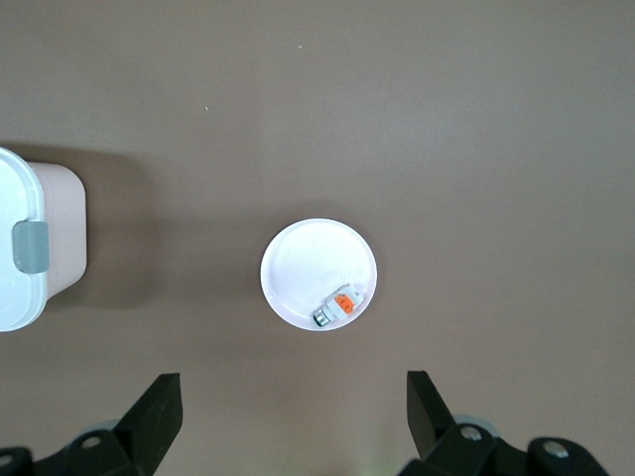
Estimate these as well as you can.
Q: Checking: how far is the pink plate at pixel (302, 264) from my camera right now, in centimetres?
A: Approx. 61.6 centimeters.
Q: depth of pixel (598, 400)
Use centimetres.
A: Approx. 65.6 centimeters.
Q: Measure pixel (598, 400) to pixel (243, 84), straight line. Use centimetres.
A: Approx. 78.9 centimeters.
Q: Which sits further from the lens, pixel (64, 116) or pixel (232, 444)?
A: Pixel (232, 444).
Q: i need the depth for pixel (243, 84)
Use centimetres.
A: Approx. 57.7 centimeters.
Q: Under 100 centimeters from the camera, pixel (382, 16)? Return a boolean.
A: True
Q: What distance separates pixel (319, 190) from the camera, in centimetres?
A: Approx. 60.3 centimeters.
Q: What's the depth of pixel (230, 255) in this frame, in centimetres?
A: Approx. 62.4 centimeters.
